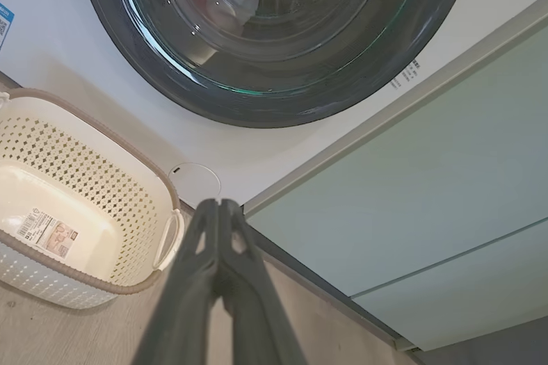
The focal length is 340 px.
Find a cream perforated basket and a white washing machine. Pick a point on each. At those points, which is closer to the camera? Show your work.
Cream perforated basket: at (39, 177), depth ≈ 56.9 cm
White washing machine: at (231, 40), depth ≈ 51.3 cm
Compare the depths: 51.3 < 56.9
Closer: white washing machine
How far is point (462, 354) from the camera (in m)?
1.079
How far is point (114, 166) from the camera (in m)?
0.568
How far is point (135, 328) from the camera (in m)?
0.551
